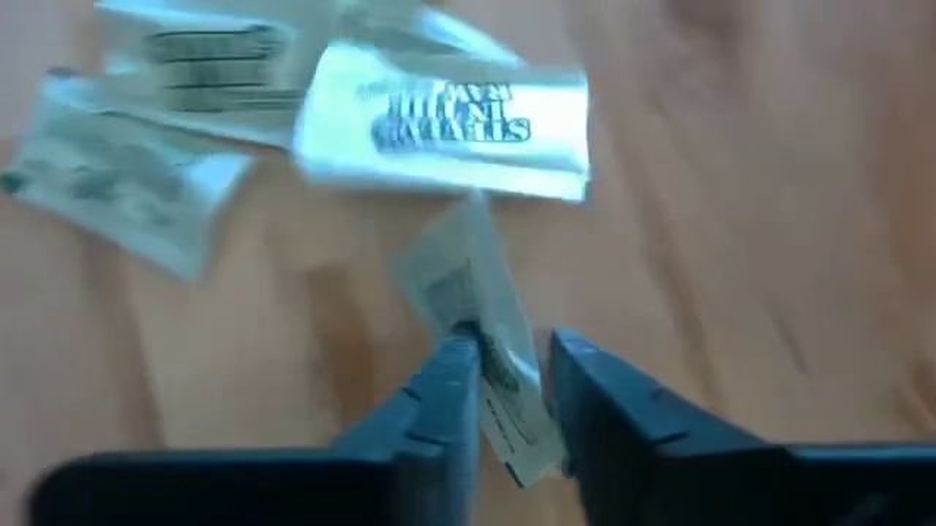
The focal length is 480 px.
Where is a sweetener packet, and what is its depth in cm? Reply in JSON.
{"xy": [424, 122], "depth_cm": 8.5}
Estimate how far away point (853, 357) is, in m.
0.089
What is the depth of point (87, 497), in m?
0.036
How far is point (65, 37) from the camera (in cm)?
9.6
